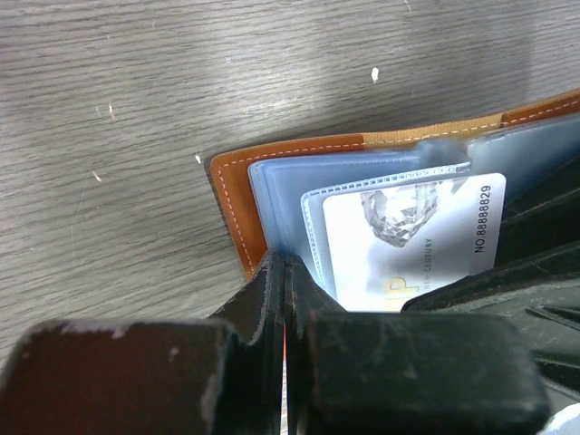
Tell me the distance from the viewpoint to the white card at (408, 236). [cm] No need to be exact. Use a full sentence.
Measured from the camera, the white card at (408, 236) is 12 cm away.

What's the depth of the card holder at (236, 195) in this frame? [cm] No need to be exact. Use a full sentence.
The estimated depth of the card holder at (236, 195) from the camera is 14 cm.

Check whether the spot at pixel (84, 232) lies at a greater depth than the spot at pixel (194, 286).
no

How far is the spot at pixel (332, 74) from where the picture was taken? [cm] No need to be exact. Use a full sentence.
In this image, the depth of the spot at pixel (332, 74) is roughly 14 cm.

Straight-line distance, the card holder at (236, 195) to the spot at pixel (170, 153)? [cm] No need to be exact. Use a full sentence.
The distance separating the card holder at (236, 195) and the spot at pixel (170, 153) is roughly 3 cm.

